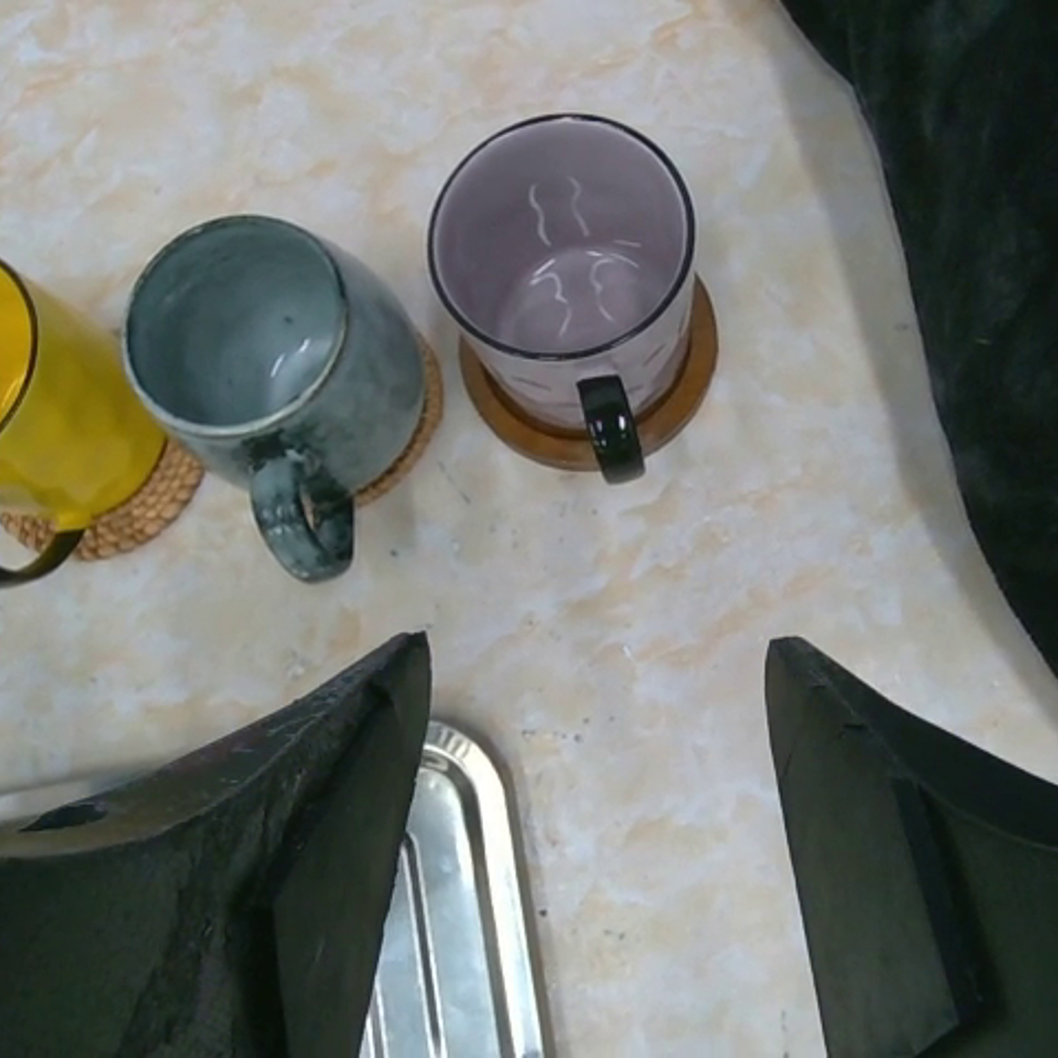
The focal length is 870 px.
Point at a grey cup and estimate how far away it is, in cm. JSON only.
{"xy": [274, 353], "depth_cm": 36.3}
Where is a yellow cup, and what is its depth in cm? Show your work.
Position in the image: (34, 424)
Opposite edges: (39, 287), (39, 576)
Size in the image = 576 - 287 = 289 px
True size ≈ 10.5 cm
Distance = focal length × true size / size in the image = 870 × 10.5 / 289 = 31.6 cm
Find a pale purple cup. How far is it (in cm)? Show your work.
Position in the image: (563, 232)
Opposite edges: (555, 426), (568, 115)
Size in the image = √((568 - 555)² + (426 - 115)²) = 311 px
True size ≈ 11.0 cm
Distance = focal length × true size / size in the image = 870 × 11.0 / 311 = 30.8 cm
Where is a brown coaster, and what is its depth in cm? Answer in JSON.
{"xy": [558, 450], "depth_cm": 35.6}
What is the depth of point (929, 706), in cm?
33.4
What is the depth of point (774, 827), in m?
0.330
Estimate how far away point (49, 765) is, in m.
0.358
